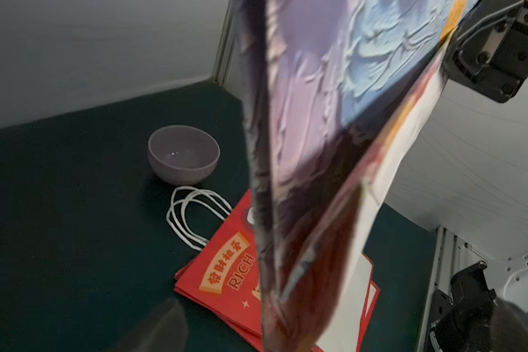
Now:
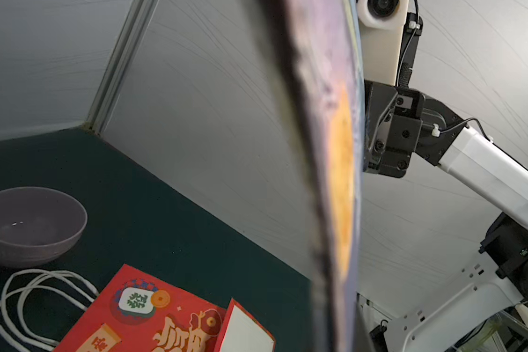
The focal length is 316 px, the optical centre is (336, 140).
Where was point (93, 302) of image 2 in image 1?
[229, 215]
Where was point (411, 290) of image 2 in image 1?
[515, 237]
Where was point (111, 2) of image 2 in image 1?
out of view
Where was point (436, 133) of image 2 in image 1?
moved
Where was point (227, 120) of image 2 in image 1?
hidden
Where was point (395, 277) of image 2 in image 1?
[497, 222]
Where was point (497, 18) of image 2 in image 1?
out of view
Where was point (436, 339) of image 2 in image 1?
out of view
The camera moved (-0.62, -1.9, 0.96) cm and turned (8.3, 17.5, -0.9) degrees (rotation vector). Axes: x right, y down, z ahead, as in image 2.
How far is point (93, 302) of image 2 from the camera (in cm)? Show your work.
Match in image 1: (229, 215)
Lens distortion: small, but non-square pixels can throw off triangulation
Estimated depth ≈ 41.4 cm
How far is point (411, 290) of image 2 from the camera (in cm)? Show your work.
Match in image 1: (515, 237)
Lens distortion: small, but non-square pixels can throw off triangulation
Estimated depth ≈ 78.7 cm
